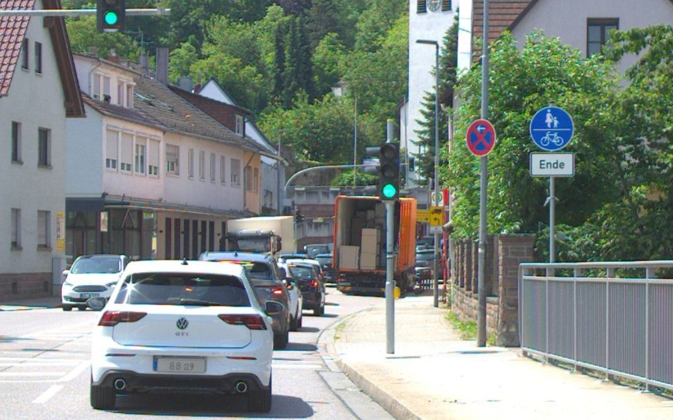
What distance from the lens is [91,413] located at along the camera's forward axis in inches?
811

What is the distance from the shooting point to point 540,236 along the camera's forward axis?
3517 cm

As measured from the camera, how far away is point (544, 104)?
1190 inches

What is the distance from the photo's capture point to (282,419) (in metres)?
20.5

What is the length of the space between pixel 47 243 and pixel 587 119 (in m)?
48.4

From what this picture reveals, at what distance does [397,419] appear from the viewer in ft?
68.4

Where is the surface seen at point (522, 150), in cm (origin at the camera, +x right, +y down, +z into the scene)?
(302, -96, 3634)

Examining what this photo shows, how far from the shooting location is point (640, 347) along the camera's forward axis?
926 inches

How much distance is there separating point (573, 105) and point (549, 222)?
24.8 ft

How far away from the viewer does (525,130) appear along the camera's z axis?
3679 centimetres

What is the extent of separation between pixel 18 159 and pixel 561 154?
45183 mm

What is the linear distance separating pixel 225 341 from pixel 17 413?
201 centimetres

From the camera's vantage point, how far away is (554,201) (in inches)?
1459

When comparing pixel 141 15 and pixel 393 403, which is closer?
pixel 393 403

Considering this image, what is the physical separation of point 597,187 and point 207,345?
55.8ft

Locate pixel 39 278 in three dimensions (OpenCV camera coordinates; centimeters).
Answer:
(-1013, 230, 7574)

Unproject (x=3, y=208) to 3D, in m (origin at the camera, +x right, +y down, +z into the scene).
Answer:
(-10.94, -0.05, 73.00)

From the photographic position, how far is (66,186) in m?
79.0

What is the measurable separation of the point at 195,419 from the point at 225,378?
0.52m
